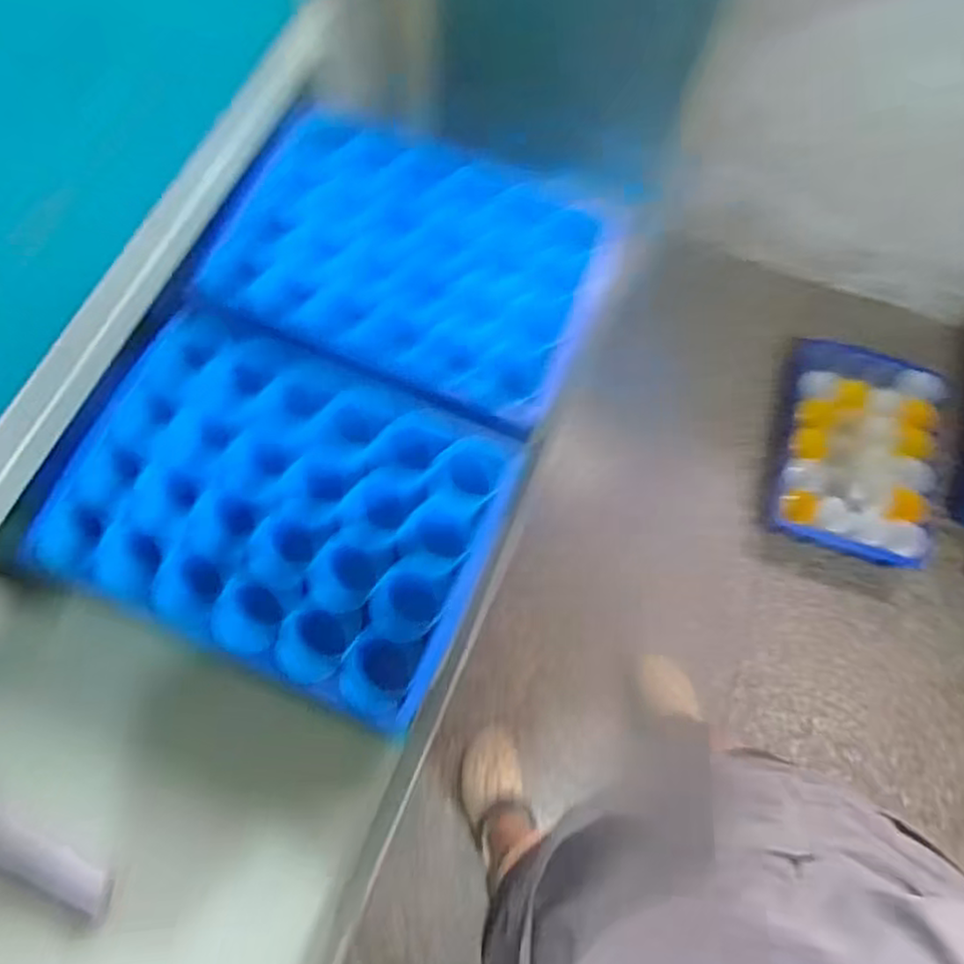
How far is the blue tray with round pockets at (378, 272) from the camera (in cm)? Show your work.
Endpoints: (243, 190), (579, 336)
Real size ≈ 40.8 cm
Size in pixels = √((579 - 243)² + (336 - 190)²) = 366 px
Focal length ≈ 690 px
Depth = focal length · real size / size in pixels = 690 · 40.8 / 366 = 76.9 cm
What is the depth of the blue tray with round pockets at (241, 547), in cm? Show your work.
Endpoints: (82, 435), (464, 603)
Real size ≈ 39.9 cm
Size in pixels = √((464 - 82)² + (603 - 435)²) = 417 px
Depth = focal length · real size / size in pixels = 690 · 39.9 / 417 = 66.0 cm
